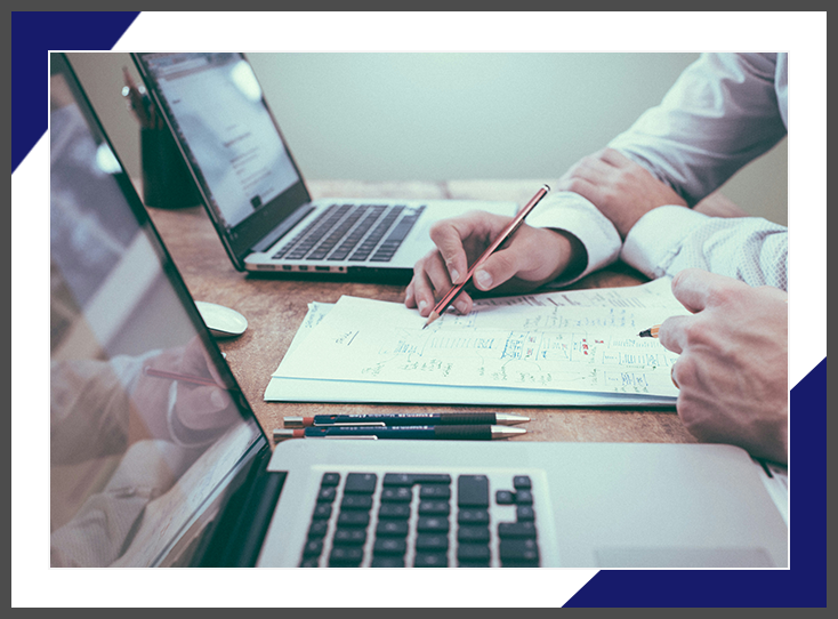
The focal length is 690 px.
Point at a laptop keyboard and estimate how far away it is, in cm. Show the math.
Location: (420, 521)
Endpoints: (311, 523), (534, 521)
Apparent span = √((534 − 311)² + (523 − 521)²) = 223 px
Physical span ≈ 10.1 cm
Depth = focal length × physical span / apparent span = 690 × 10.1 / 223 = 31.3 cm
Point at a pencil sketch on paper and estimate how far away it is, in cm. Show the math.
Location: (500, 344)
Endpoints: (288, 354), (671, 354)
Apparent span = 671 − 288 = 383 px
Physical span ≈ 25.4 cm
Depth = focal length × physical span / apparent span = 690 × 25.4 / 383 = 45.8 cm
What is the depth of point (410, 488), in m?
0.329
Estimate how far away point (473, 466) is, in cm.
34.3
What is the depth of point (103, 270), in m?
0.303
